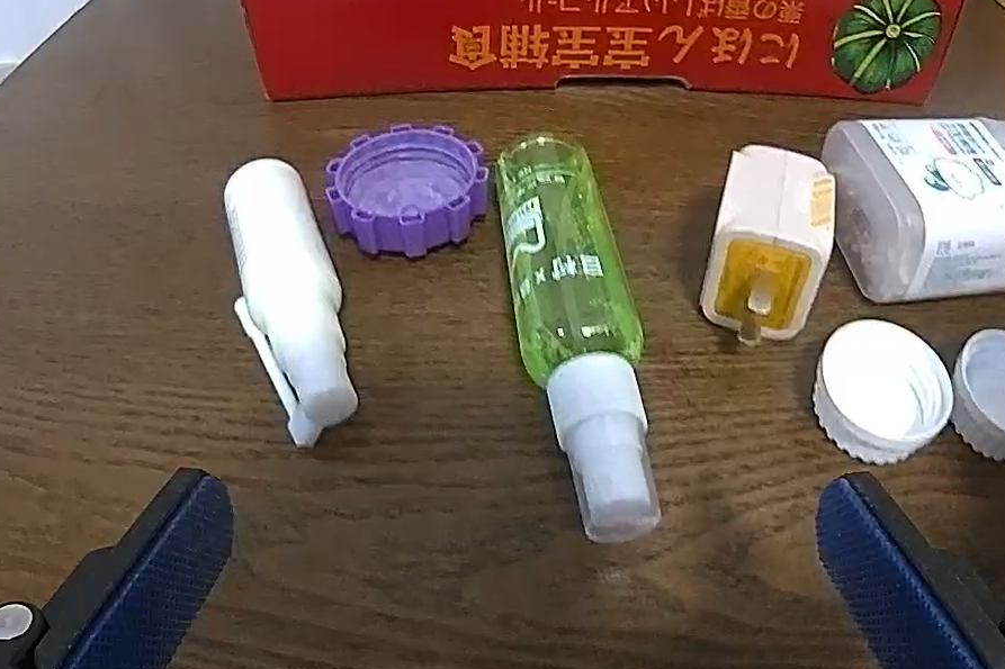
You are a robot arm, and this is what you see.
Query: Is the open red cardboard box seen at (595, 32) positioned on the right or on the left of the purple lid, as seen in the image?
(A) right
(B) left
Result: A
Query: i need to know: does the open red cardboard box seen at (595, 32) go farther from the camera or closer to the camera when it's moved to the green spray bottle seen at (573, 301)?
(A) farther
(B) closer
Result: B
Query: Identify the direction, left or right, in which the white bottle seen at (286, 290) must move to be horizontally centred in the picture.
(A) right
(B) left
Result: A
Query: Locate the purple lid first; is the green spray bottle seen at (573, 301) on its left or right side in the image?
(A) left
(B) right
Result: B
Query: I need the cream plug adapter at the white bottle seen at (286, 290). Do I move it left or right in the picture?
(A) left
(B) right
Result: A
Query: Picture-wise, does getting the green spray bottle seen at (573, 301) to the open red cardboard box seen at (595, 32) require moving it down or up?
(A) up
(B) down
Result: A
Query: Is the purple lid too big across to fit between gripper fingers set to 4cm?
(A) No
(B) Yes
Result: B
